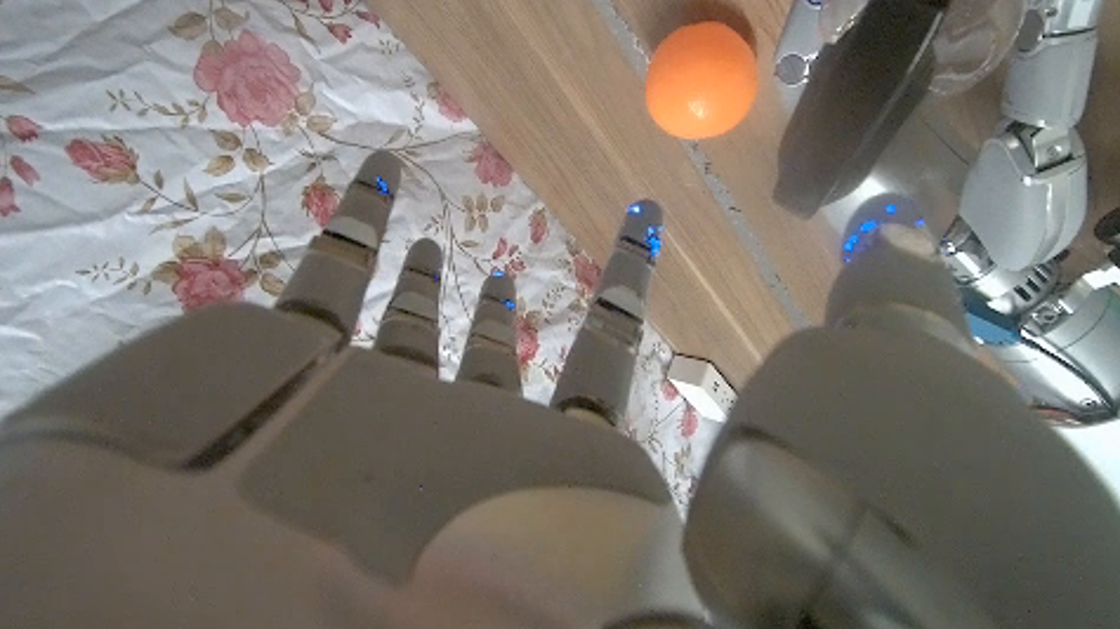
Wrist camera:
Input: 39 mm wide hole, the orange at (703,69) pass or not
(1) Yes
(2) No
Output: (2)
